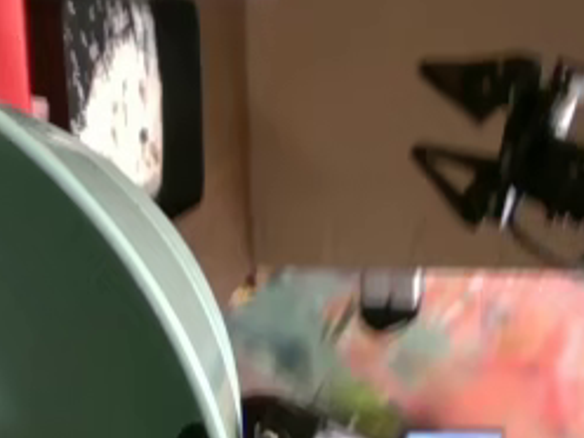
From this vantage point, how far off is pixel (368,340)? 263.0 centimetres
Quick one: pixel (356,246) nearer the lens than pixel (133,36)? No
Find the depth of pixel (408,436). 261.4 centimetres
